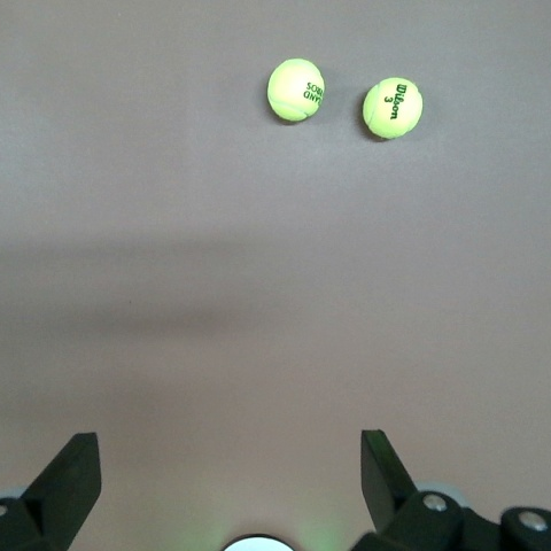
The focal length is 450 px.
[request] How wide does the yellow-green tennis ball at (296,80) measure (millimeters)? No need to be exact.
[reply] 65
